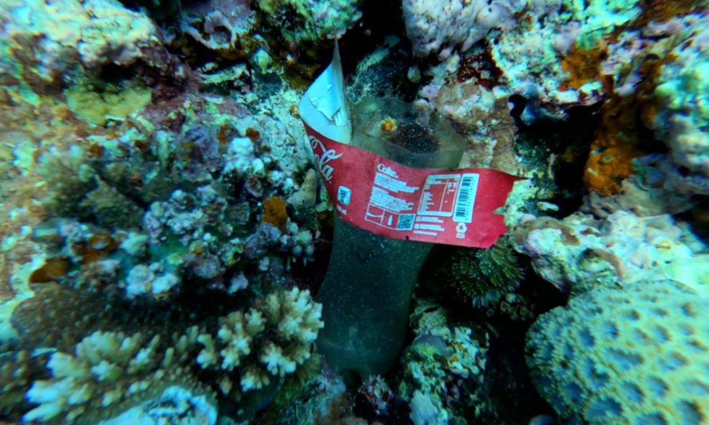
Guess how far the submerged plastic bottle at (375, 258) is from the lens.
Roughly 27.2 cm.

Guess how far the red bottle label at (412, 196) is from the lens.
Roughly 25.2 cm.

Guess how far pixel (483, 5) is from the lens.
Roughly 26.9 cm.

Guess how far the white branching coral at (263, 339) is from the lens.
Roughly 24.5 cm.

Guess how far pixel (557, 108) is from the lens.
Roughly 27.5 cm.

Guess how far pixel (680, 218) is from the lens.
Roughly 23.7 cm.

